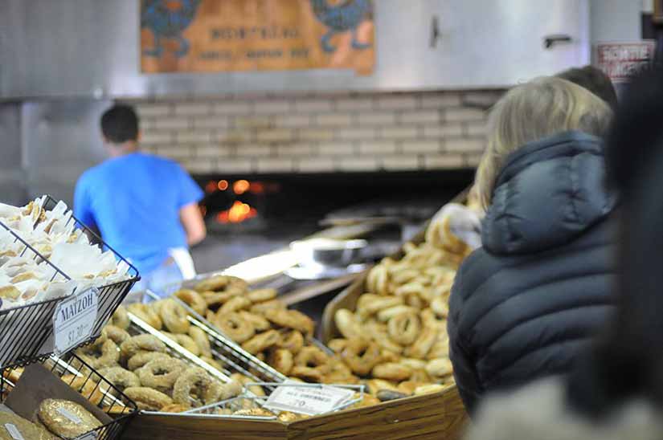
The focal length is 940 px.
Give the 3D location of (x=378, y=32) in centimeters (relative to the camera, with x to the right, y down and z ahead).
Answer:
(32, -128, 643)

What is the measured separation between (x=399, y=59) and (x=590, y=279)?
15.3 feet

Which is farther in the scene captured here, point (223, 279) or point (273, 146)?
point (273, 146)

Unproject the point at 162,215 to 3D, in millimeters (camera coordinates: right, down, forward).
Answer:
(-911, -24, 5078)

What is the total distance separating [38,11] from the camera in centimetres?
679

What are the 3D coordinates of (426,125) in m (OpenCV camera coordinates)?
(0.68, -0.67, 6.71)

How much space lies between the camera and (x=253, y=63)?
6520 millimetres

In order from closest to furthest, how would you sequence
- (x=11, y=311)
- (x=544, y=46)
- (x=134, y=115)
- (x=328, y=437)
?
1. (x=11, y=311)
2. (x=328, y=437)
3. (x=134, y=115)
4. (x=544, y=46)

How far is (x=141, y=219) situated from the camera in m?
5.00

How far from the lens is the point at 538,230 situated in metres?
1.94

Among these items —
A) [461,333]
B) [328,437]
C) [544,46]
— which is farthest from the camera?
[544,46]

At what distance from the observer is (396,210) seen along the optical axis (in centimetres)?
701

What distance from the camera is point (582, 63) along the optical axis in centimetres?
627

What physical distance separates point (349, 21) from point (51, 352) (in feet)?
15.8

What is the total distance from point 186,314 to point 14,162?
3.99 metres

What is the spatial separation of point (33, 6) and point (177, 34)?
1.13m

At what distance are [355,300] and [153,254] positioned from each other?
3.84 feet

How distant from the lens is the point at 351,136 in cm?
677

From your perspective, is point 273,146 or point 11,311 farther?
point 273,146

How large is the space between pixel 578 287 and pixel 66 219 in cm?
119

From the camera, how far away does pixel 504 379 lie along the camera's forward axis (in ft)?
6.68

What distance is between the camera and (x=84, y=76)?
6730mm

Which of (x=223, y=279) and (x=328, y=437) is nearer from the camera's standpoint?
(x=328, y=437)
